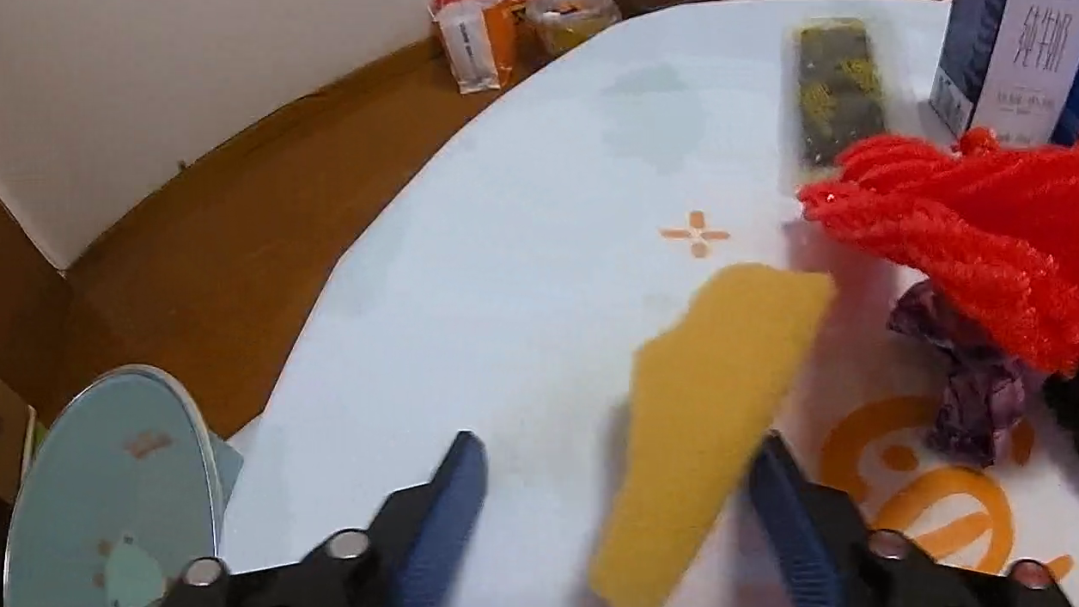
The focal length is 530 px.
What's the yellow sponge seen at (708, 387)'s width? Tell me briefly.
Maybe 0.026 meters.
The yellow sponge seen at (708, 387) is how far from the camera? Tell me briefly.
Roughly 0.100 meters from the viewpoint.
